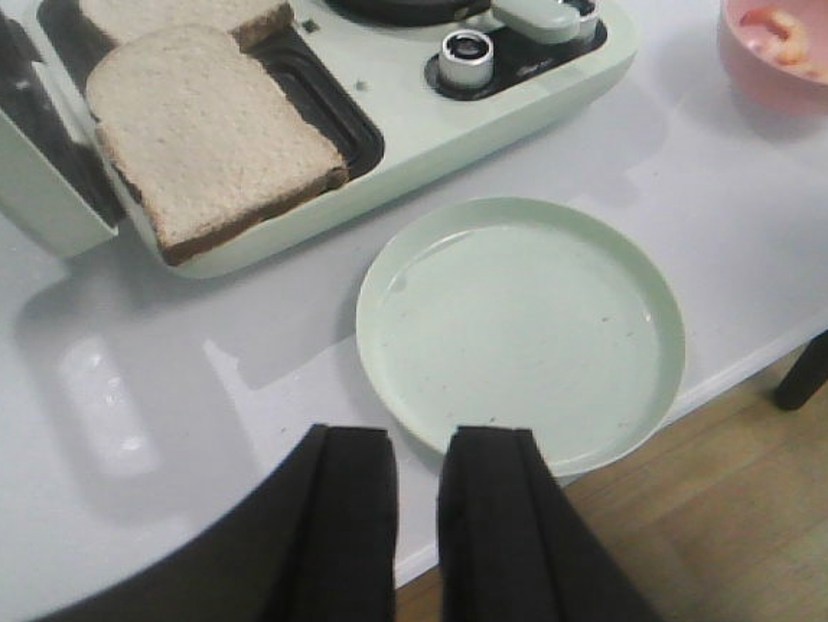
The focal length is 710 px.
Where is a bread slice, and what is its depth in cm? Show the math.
Location: (207, 137)
Edges: (118, 169), (281, 91)
Span in the image = sqrt((281 - 118)^2 + (169 - 91)^2) = 181 px
True span ≈ 9.9 cm
Distance from the camera = focal length * true span / span in the image = 710 * 9.9 / 181 = 38.8 cm
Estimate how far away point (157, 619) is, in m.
0.065
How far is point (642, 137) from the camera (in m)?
0.505
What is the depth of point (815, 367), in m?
1.130
